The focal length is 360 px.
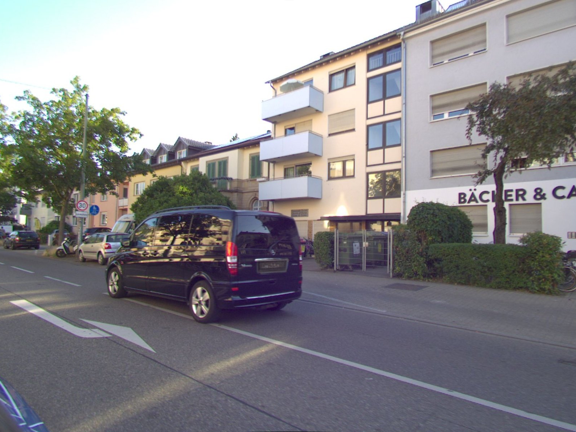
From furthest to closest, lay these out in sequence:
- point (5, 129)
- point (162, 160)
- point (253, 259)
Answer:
point (162, 160)
point (5, 129)
point (253, 259)

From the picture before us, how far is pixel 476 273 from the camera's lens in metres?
10.0

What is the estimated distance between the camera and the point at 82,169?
22.3 meters

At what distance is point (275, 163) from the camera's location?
25402 mm

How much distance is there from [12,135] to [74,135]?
3.18 metres

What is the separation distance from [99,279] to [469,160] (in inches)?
646

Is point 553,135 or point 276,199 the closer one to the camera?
point 553,135

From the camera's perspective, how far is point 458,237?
12.6 metres

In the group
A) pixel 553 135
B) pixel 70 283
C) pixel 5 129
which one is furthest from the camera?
pixel 5 129

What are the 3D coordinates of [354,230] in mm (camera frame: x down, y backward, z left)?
(493, -12612, -2335)

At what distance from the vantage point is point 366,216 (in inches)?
766

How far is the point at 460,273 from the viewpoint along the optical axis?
10.3 meters

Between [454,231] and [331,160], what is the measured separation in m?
11.3

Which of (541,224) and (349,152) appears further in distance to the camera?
(349,152)

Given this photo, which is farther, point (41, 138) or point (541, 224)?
point (41, 138)

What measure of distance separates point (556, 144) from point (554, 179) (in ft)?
30.1

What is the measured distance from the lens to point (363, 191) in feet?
67.9

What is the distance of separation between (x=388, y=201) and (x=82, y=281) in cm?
1497

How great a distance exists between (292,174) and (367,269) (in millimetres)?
13643

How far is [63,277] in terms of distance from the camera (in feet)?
38.8

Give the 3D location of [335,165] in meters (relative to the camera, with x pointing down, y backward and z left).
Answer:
(-3.31, -24.34, -3.25)

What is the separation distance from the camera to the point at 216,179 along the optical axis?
27297 mm

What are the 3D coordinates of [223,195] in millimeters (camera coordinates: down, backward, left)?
(-1516, -26991, 4868)
